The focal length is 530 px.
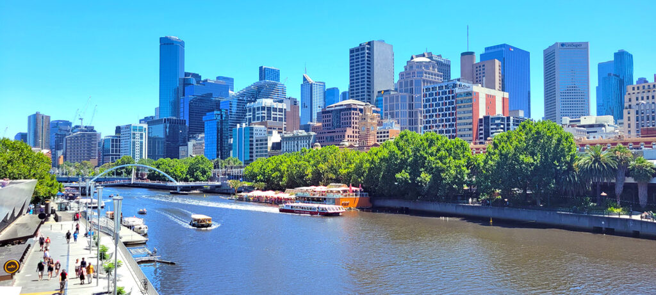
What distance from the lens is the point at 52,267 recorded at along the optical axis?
43.5 meters

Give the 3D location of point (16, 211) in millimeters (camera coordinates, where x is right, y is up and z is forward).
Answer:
(-35578, -7313, 60250)

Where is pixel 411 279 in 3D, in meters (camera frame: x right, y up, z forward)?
(8.28, -13.13, 52.25)

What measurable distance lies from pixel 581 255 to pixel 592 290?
55.4 feet

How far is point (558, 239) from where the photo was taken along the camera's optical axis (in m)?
75.8

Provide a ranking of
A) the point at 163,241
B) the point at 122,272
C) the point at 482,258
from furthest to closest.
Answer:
the point at 163,241 > the point at 482,258 > the point at 122,272

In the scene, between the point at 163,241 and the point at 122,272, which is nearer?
the point at 122,272

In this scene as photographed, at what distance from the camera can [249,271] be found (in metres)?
55.6

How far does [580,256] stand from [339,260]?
28.8m

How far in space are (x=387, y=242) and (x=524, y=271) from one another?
22.0 meters

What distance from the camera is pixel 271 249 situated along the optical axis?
67.9 m

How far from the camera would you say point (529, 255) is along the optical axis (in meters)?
64.1

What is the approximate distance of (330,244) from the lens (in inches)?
2862

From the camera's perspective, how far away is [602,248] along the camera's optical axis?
224ft

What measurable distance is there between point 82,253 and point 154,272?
854 centimetres

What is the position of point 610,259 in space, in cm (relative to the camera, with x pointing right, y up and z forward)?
(3285, -1305, 6144)

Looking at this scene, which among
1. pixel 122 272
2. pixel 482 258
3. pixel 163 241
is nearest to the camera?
pixel 122 272

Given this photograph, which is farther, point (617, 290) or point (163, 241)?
point (163, 241)

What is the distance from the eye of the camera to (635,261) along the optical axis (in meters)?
60.2

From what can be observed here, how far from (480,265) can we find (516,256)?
7544 mm

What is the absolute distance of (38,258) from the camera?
5197 centimetres

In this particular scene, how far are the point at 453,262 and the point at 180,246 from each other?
35713 millimetres

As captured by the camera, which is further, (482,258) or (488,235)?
(488,235)
